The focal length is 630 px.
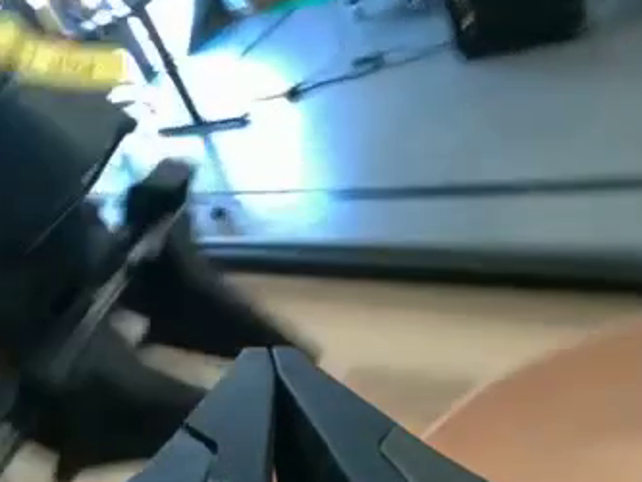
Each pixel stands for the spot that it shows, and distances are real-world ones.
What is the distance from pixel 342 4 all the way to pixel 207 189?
197.1 centimetres

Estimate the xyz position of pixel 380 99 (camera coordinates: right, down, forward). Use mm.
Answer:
(252, -632, 2920)

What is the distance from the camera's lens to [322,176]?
251.8 centimetres

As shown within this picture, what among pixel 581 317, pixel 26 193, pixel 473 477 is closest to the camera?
pixel 473 477

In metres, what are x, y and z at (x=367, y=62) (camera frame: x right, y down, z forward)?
(0.218, -0.901, 3.299)

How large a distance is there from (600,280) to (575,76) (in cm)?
231.3

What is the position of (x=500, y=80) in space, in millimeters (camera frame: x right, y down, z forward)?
(687, -631, 2644)

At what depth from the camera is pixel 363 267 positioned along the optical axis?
42.8 cm

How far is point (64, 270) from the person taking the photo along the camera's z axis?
202 millimetres

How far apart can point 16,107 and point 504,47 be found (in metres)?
2.84

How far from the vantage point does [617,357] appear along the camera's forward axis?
28.8 centimetres

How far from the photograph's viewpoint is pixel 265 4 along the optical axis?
4.48 meters

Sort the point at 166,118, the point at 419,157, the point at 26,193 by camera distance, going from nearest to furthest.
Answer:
1. the point at 26,193
2. the point at 419,157
3. the point at 166,118

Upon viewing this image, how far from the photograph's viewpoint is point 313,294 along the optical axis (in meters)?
0.44

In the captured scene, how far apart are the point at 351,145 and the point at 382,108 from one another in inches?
11.95

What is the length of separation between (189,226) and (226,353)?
5.4 cm

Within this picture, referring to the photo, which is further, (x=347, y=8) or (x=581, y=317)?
(x=347, y=8)

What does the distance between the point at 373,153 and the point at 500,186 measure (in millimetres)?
618

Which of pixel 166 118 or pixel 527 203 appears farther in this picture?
pixel 166 118

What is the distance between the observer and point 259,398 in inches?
3.24

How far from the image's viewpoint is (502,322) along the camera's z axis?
0.36 m

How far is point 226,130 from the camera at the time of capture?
3364 mm

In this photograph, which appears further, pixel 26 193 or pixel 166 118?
pixel 166 118
